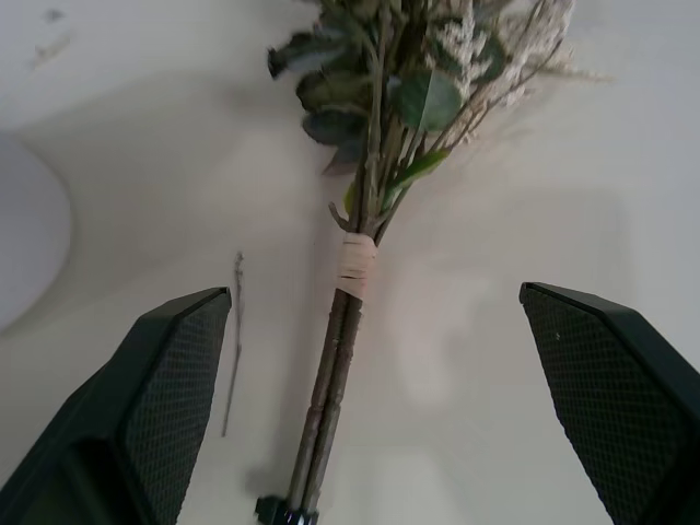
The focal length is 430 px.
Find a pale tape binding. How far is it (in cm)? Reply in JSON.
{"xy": [358, 252], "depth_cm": 16.0}
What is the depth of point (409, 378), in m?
0.172
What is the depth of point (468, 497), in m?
0.156
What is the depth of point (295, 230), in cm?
19.5
